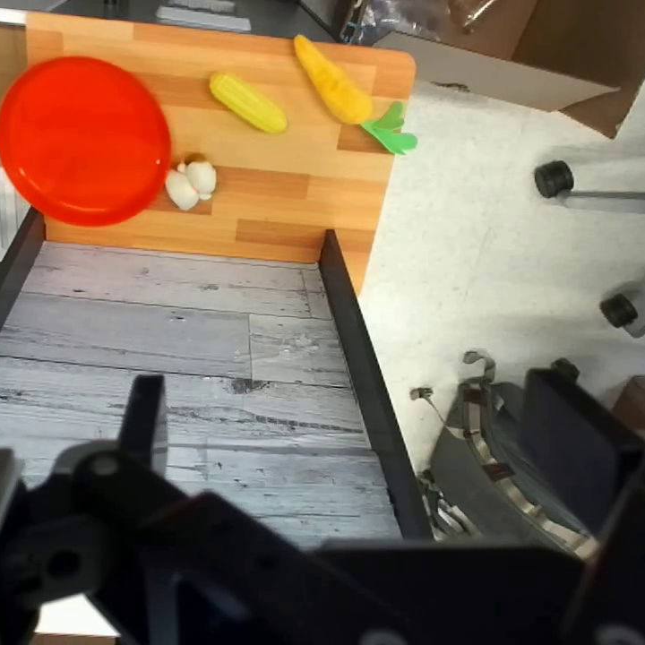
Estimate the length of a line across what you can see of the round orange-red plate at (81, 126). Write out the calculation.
Real span ~ 17.4 cm
Edges: (82, 57), (82, 225)
Span in the image = 225 - 57 = 168 px
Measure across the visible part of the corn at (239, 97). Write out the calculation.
Real span ~ 9.2 cm
Edges: (210, 77), (285, 129)
Span in the image = sqrt((285 - 210)**2 + (129 - 77)**2) = 91 px
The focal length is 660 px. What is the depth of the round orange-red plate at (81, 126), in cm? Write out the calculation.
Distance from the camera = focal length * real span / span in the image = 660 * 17.4 / 168 = 68.4 cm
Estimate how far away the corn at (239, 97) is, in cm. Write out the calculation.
Distance from the camera = focal length * real span / span in the image = 660 * 9.2 / 91 = 66.7 cm
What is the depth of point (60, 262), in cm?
71.7
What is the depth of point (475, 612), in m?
0.080
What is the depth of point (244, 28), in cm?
72.0
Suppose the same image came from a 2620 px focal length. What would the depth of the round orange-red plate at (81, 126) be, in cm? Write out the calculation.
Distance from the camera = focal length * real span / span in the image = 2620 * 17.4 / 168 = 271.4 cm
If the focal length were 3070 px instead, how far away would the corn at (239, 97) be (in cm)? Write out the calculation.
Distance from the camera = focal length * real span / span in the image = 3070 * 9.2 / 91 = 310.4 cm
